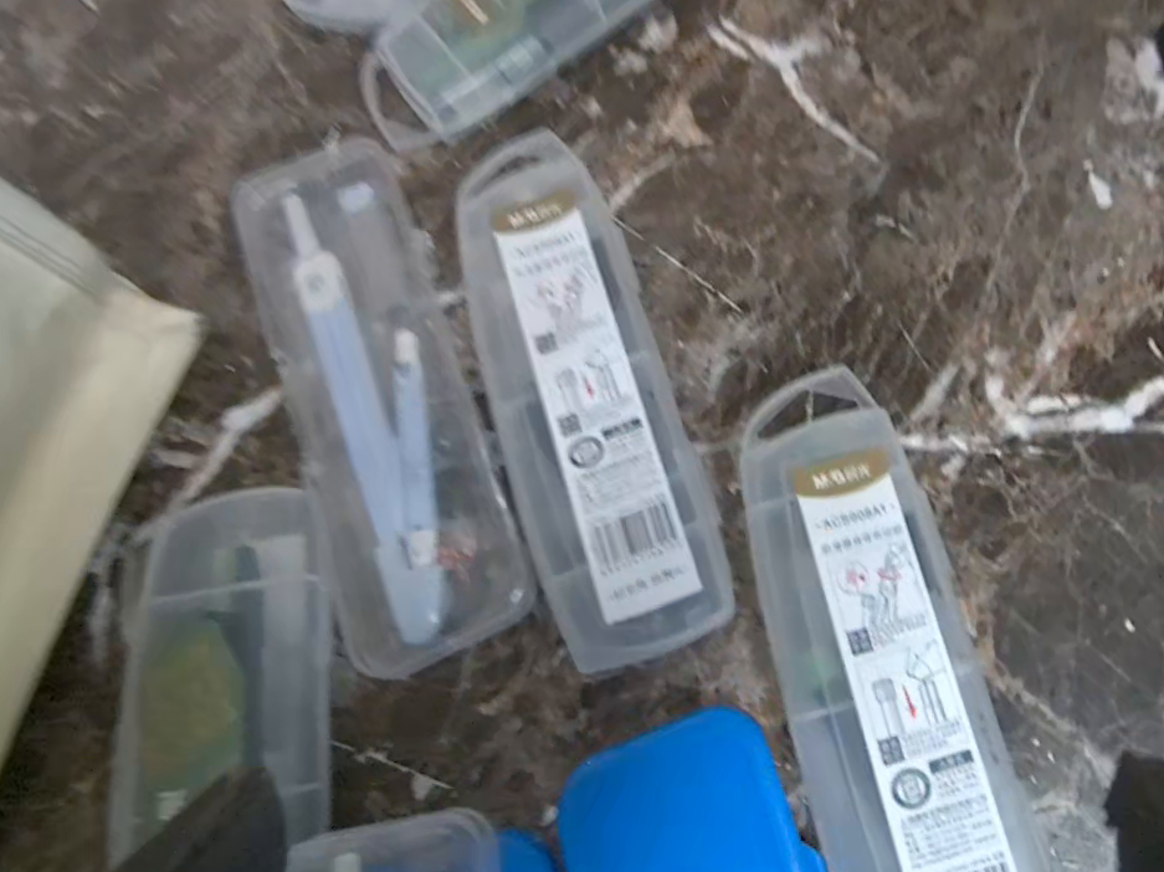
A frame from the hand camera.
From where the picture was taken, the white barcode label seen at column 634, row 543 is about 8 inches away.
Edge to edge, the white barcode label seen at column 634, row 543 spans 1 inch.
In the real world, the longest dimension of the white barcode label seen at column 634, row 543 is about 4 inches.
